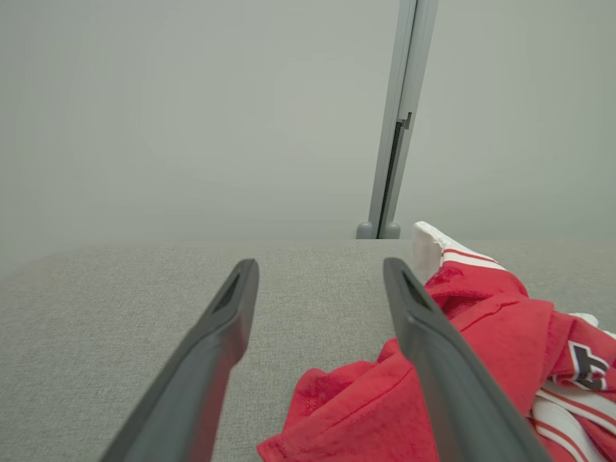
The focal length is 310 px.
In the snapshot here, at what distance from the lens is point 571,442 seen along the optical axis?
0.579ft

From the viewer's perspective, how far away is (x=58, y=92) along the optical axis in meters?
0.625

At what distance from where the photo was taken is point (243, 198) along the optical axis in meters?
0.749

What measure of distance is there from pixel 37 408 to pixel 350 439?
0.736 ft

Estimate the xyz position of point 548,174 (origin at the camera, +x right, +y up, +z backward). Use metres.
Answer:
(0.609, 0.144, -0.746)

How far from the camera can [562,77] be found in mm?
643

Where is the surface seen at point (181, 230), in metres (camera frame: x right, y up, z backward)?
(-0.305, 0.000, -0.779)

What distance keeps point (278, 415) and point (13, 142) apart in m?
0.799

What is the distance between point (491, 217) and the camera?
2.617 feet

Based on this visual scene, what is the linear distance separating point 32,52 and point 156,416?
805 mm

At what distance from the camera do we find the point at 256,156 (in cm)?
70.5

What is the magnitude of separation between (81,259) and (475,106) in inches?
30.44

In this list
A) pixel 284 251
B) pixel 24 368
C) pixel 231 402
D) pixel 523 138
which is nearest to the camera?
pixel 231 402

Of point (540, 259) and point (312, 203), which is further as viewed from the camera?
point (312, 203)

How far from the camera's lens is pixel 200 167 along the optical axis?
71.0cm

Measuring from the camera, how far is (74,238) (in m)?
0.771

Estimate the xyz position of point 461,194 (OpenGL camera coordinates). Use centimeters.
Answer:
(38.6, 9.2, -76.5)

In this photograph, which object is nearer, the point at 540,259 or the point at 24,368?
the point at 24,368

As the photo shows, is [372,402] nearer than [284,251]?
Yes

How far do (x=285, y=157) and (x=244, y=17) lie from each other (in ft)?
0.876

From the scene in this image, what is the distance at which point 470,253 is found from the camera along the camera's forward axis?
0.846ft

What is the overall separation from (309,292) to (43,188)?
2.334 ft

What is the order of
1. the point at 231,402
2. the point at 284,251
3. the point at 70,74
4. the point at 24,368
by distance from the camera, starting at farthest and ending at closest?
the point at 70,74, the point at 284,251, the point at 24,368, the point at 231,402
